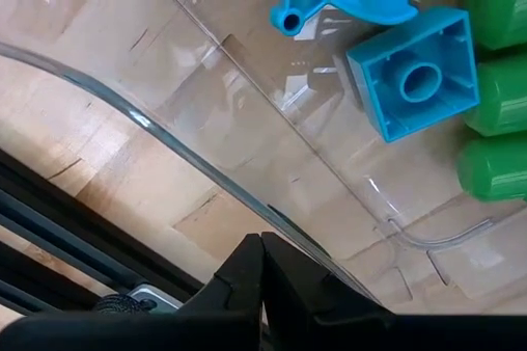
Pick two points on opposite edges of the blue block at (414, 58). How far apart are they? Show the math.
True size ≈ 3.6 cm
Endpoints: (400, 25), (441, 121)
Size in the image = √((441 − 400)² + (121 − 25)²) = 104 px
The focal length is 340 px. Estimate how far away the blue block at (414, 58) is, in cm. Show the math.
Depth = focal length × true size / size in the image = 340 × 3.6 / 104 = 11.8 cm
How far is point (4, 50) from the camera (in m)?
0.124
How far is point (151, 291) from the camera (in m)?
0.188
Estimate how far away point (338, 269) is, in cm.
19.1
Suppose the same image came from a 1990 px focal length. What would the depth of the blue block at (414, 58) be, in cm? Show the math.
Depth = focal length × true size / size in the image = 1990 × 3.6 / 104 = 68.9 cm
